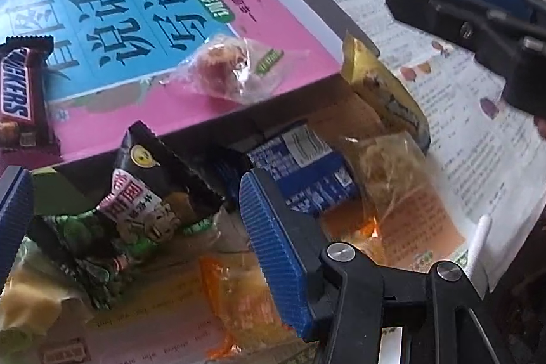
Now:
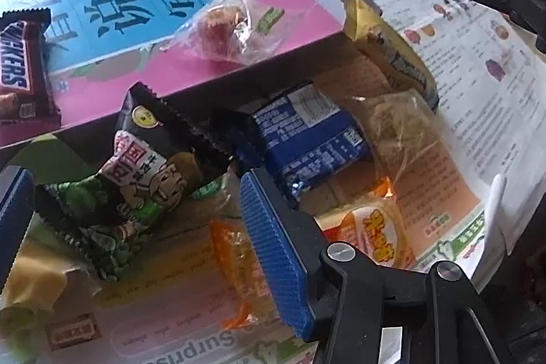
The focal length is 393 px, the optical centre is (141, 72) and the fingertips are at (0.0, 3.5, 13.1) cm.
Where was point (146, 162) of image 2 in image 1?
[142, 201]
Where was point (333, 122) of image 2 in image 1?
[325, 163]
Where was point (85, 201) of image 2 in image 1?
[82, 235]
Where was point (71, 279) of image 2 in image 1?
[65, 307]
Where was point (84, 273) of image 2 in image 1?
[77, 301]
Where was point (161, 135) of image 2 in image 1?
[157, 175]
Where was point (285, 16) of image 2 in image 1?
[284, 58]
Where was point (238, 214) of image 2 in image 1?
[227, 246]
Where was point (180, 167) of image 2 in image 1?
[174, 207]
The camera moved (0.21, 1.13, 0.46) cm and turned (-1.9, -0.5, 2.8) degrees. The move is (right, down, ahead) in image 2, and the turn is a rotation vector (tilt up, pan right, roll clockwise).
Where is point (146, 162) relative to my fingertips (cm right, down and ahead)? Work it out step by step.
Same point in image 1: (142, 201)
Lens distortion: too large to triangulate
Depth by eye ≈ 14.4 cm
Right of the camera = (x - centre x) × depth / focal length = (146 - 141) × 14.4 / 393 = 0.2 cm
Down from the camera = (y - centre y) × depth / focal length = (162 - 72) × 14.4 / 393 = 3.3 cm
From the fingertips = (right, down, depth) - fingertips = (0.2, 3.3, 14.4) - (0.0, 3.5, 13.1) = (0.2, -0.2, 1.3) cm
If I closed now, would that point be between the fingertips? maybe
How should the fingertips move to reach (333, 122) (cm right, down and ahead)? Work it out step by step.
Same point in image 1: (325, 163)
Lens distortion: too large to triangulate
Depth by eye ≈ 18.9 cm
Right of the camera ≈ 10.2 cm
Down from the camera ≈ 2.7 cm
From the fingertips = (right, down, depth) - fingertips = (10.2, 2.7, 18.9) - (0.0, 3.5, 13.1) = (10.2, -0.8, 5.8) cm
If I closed now, would that point be between the fingertips? no
